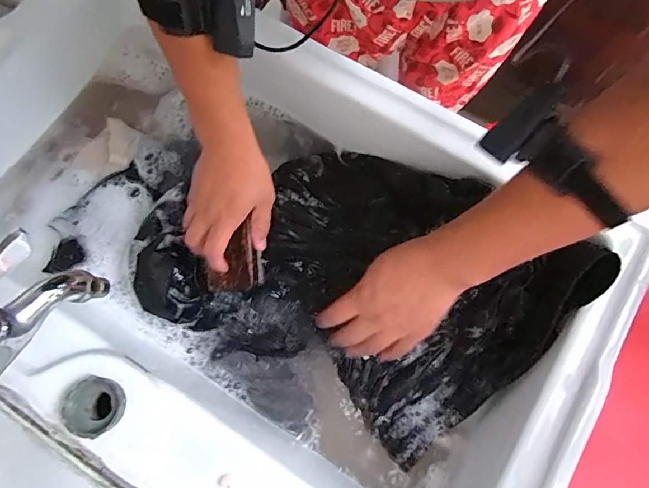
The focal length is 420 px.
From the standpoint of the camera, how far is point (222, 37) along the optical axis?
37.7cm

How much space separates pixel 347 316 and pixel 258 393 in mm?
175

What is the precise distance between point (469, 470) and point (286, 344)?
0.809ft

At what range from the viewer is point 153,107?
2.006 ft

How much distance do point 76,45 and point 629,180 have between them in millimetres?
668

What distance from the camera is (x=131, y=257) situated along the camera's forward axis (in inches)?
20.73

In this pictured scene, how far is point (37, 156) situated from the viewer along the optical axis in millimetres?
596

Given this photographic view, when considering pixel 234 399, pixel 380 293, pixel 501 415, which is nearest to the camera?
pixel 380 293

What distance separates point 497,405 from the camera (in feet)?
1.560

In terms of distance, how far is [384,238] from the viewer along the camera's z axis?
20.38 inches

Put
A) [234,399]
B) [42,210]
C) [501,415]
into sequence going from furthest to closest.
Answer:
[42,210]
[234,399]
[501,415]

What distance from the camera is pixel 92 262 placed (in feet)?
1.801

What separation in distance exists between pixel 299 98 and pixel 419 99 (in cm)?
19.3

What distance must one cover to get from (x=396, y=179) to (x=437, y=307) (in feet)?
0.669

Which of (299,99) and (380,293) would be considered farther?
(299,99)

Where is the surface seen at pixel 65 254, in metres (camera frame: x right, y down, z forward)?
(-0.331, 0.013, 0.549)

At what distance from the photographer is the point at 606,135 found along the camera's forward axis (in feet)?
0.943

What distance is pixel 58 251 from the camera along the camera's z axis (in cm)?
54.8

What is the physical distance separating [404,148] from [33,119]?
507 millimetres

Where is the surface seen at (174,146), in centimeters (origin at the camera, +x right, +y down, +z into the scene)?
(-20.8, -13.5, 59.2)

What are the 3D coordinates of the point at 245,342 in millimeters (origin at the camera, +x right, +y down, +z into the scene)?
(-99, 122, 533)

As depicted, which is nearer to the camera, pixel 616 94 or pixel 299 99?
pixel 616 94

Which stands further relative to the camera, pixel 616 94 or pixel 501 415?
pixel 501 415
